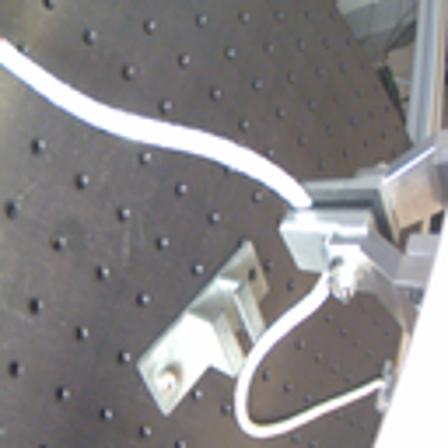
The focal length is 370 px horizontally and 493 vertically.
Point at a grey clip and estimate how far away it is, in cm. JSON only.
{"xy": [215, 327], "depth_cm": 17.7}
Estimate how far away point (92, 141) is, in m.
0.168
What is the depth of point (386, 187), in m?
0.119
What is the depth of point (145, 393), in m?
0.184
